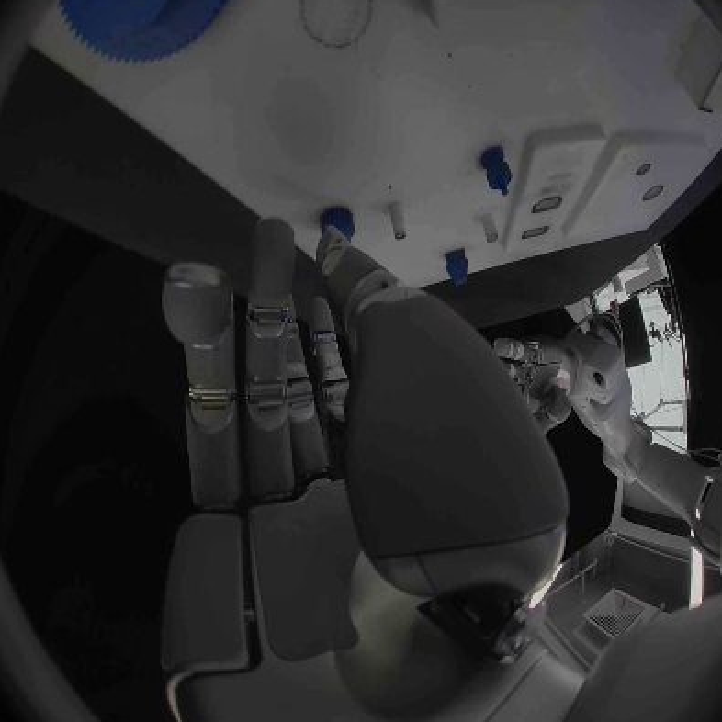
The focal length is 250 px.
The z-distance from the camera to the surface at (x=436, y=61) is 6 centimetres.
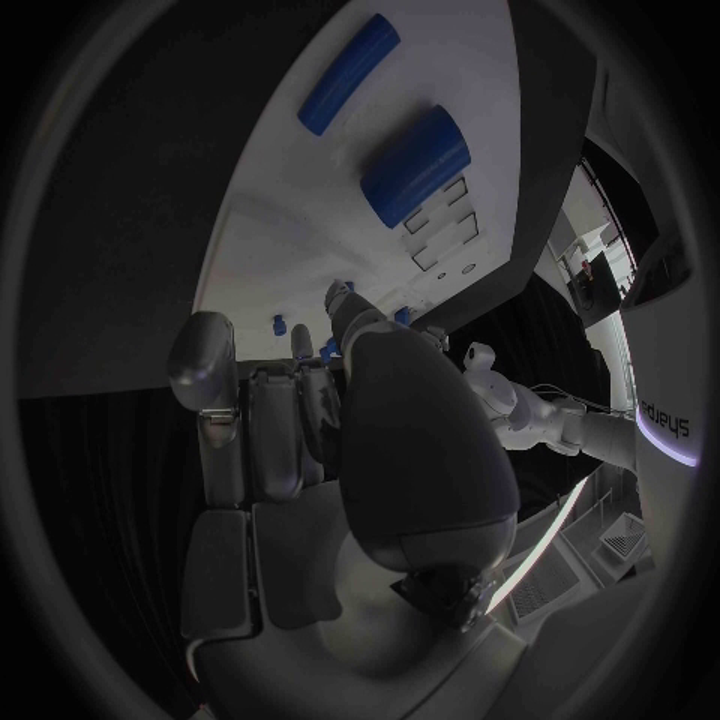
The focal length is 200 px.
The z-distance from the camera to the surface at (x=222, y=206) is 9 centimetres.
